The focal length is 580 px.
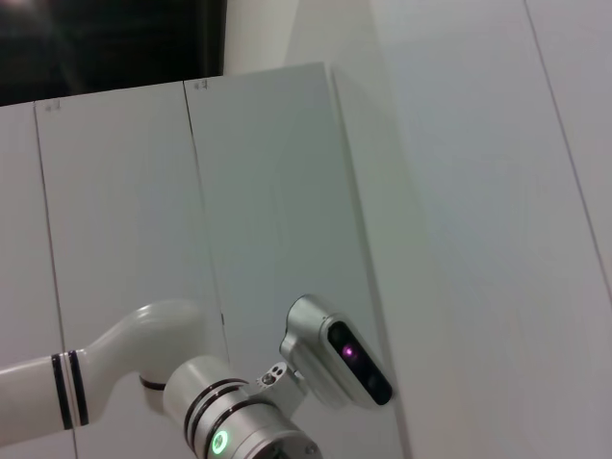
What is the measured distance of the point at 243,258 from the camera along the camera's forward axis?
1.336 metres

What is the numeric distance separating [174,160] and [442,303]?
2.504 feet

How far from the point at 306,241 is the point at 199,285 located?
262 millimetres

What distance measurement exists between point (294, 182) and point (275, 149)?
0.095 m

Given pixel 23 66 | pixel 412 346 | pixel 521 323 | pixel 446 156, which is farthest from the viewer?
pixel 23 66

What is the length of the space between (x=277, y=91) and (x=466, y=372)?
84.2 centimetres

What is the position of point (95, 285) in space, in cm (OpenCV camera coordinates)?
(-47.4, 12.6, 132.9)

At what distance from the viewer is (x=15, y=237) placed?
4.455ft

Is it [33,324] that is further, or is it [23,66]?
[23,66]

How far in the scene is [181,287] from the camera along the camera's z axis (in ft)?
4.342

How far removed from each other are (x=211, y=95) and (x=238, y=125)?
104 millimetres

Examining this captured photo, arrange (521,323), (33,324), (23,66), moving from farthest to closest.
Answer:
(23,66) → (33,324) → (521,323)

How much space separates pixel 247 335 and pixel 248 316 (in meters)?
0.042

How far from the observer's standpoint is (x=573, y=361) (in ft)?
2.072

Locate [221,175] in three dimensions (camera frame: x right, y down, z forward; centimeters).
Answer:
(-20.0, -12.8, 138.7)

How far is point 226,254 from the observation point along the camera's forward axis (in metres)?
1.340

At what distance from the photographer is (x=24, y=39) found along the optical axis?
3.948 m

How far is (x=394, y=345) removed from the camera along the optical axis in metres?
1.197

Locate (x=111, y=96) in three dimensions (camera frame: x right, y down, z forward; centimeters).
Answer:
(-47.6, -32.5, 144.1)

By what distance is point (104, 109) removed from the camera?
1.434 m

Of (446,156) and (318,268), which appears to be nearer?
(446,156)

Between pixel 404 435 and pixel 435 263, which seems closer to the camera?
pixel 435 263

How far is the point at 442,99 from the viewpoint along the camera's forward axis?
0.842m
